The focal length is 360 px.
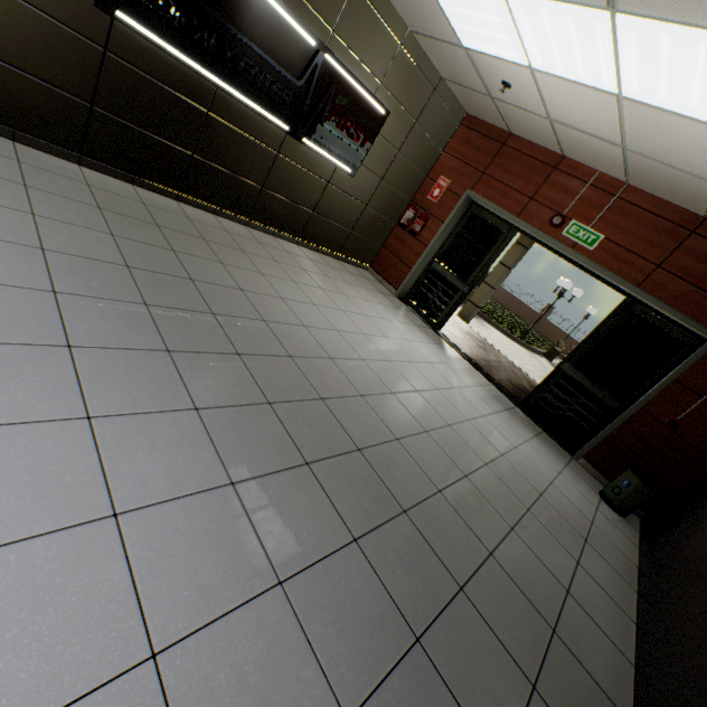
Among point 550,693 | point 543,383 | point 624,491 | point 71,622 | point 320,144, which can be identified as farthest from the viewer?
point 543,383

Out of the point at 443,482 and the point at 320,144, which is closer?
the point at 443,482

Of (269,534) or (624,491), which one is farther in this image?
(624,491)

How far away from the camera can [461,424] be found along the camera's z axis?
3880 millimetres

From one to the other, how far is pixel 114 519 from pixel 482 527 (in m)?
2.31

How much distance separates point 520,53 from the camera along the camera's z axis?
144 inches

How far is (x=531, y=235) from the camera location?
5789 millimetres

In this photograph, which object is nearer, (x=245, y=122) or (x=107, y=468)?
(x=107, y=468)

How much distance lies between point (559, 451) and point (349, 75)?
585 centimetres

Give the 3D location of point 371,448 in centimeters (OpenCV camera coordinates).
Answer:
(14, 69, 263)

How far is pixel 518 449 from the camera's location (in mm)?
4232

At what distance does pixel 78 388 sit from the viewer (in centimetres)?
171

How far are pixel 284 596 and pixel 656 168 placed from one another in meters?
5.46

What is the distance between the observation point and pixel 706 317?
14.1 ft

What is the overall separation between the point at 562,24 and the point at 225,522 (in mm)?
4357

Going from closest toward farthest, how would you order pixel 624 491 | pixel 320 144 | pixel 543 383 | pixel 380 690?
pixel 380 690, pixel 624 491, pixel 320 144, pixel 543 383

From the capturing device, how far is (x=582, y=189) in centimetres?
518

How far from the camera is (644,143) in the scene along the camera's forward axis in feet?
12.2

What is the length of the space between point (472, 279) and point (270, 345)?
15.1ft

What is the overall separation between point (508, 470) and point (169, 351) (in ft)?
10.7

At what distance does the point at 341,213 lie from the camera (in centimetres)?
620

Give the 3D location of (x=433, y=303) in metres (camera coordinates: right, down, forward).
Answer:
(1.54, -0.96, 6.90)

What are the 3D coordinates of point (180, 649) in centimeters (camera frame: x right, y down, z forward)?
(-56, 96, 117)
